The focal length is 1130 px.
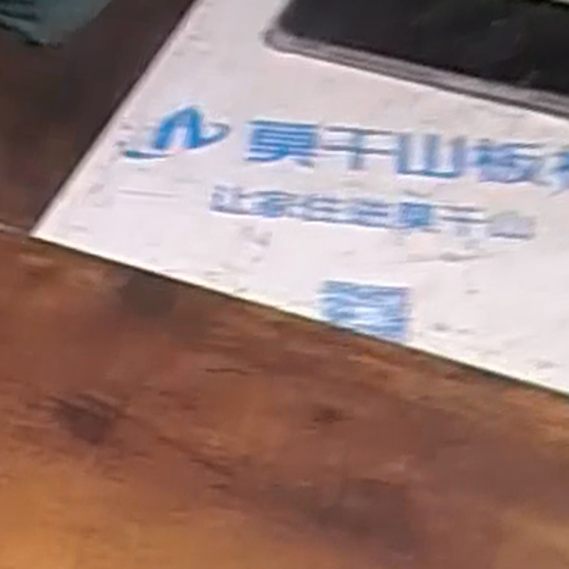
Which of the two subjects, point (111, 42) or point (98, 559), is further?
point (111, 42)

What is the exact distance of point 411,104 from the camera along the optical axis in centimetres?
52.4

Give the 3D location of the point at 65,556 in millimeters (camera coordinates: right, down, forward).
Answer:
(-73, 91, 371)

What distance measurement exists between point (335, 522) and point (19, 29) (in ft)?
4.12

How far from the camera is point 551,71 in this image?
52.8 centimetres

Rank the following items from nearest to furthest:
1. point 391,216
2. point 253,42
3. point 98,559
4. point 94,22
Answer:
1. point 98,559
2. point 391,216
3. point 253,42
4. point 94,22

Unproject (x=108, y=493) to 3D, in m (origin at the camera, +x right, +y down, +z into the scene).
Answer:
(-0.061, 0.073, 0.388)

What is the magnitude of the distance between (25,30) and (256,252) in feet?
3.76

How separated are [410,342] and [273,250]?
2.77 inches

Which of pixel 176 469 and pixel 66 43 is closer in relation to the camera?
pixel 176 469

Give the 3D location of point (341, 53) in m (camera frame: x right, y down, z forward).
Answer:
(0.026, -0.108, 0.539)

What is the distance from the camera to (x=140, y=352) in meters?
0.43

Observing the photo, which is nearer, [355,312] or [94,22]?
[355,312]

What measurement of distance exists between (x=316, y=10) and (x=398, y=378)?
0.709ft

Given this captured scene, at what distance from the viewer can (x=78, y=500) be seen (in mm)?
385

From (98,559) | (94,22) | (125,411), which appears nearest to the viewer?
(98,559)

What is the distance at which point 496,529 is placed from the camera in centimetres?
38.2

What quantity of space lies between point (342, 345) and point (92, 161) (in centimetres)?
14.3

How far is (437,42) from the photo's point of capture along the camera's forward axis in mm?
552

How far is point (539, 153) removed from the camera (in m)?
0.51

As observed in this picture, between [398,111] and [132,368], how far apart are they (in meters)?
0.18

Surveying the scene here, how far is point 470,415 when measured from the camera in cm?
41.1

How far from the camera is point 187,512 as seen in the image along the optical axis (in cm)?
38.5
